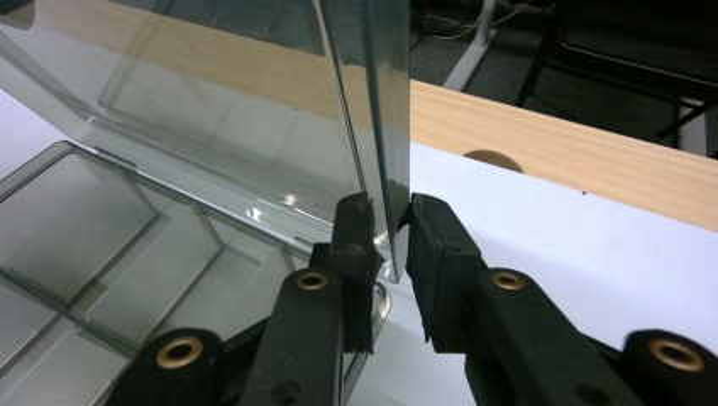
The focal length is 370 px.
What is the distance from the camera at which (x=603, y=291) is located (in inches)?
7.19

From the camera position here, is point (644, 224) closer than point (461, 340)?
No

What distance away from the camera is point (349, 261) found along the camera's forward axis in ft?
0.234

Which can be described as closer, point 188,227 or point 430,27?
point 188,227

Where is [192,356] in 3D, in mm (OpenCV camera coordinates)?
(-25, 23, 55)

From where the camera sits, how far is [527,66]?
55.45 inches

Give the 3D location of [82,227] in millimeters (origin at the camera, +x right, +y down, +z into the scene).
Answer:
(-132, 12, 175)

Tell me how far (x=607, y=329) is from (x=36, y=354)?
267 millimetres

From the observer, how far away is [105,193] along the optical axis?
7.07 inches

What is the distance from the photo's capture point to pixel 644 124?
1.224m

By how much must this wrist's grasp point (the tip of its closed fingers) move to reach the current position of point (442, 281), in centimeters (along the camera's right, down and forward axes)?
(0.8, 0.9, -4.0)

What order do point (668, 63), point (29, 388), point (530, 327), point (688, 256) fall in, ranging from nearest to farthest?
point (530, 327) < point (29, 388) < point (688, 256) < point (668, 63)

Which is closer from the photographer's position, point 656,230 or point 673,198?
point 656,230

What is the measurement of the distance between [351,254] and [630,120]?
1.508 metres

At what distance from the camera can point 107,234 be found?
18.9 centimetres

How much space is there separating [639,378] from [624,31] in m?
0.954

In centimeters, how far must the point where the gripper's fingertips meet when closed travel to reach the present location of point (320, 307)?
5.4

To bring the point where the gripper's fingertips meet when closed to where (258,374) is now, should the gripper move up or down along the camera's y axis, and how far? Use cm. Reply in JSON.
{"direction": "down", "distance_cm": 1.6}

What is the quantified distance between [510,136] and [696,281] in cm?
14.7

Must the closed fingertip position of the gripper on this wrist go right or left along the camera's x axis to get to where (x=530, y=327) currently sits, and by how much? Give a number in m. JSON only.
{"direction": "right", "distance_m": 0.018}

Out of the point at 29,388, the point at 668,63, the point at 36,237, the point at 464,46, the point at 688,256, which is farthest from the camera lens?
the point at 464,46

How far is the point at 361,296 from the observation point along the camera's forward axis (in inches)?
2.87

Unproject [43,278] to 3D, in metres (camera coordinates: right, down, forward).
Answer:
(-0.144, 0.035, 0.167)

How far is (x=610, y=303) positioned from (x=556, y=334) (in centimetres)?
15.8

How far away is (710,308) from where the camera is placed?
0.578 feet

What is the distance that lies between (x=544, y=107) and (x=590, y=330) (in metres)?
1.289

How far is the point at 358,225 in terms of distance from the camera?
0.077m
